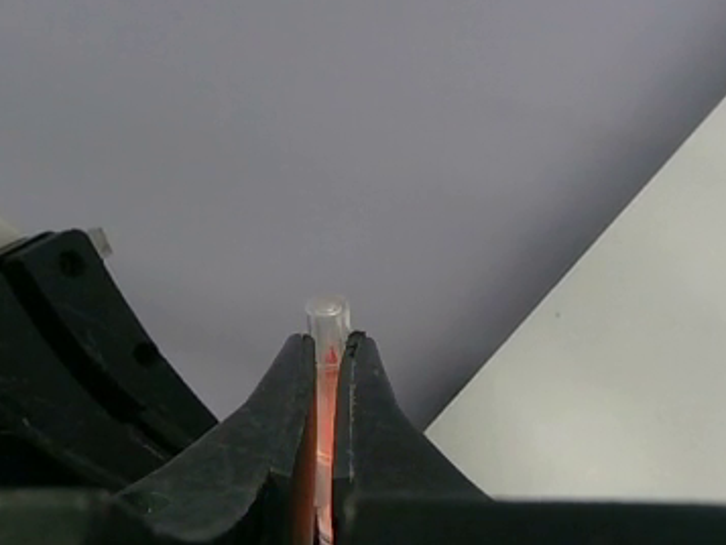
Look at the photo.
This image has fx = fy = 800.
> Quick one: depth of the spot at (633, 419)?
49.3 centimetres
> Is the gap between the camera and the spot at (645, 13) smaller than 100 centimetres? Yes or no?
Yes
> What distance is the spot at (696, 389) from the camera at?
46.8 centimetres
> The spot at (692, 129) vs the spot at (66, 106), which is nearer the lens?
The spot at (66, 106)
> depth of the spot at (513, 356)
63.2 centimetres
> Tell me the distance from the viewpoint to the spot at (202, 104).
58.3 centimetres
